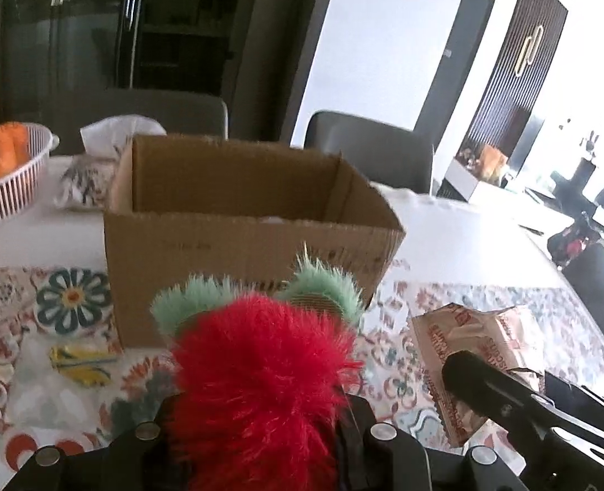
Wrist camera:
Query: Please tell me the depth of pixel (69, 263) as seen from the camera. (Unit: mm) Leave out the unit.
Result: 334
Query: Straight-line distance, the red fluffy toy at (262, 405) to pixel (30, 489)? (Unit: mm) Leave out the unit.
Result: 61
Query: In three-dimensional space, how far apart are pixel (69, 263) and pixel (261, 140)? (Unit: mm) Leave out the unit.
Result: 1458
Query: What distance is the red fluffy toy at (262, 405) from the camera at? (Unit: mm) Leave out the unit.
Result: 74
